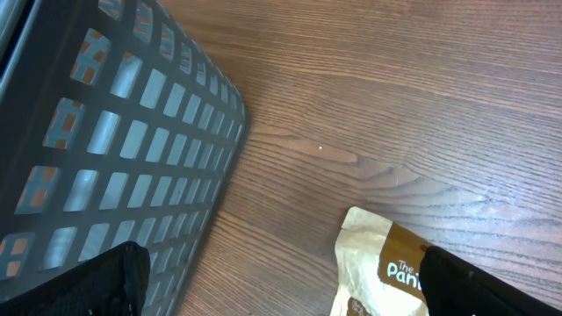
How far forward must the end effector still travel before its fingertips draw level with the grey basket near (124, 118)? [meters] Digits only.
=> 0.096
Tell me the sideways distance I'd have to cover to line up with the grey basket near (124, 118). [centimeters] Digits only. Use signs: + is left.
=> 9.6
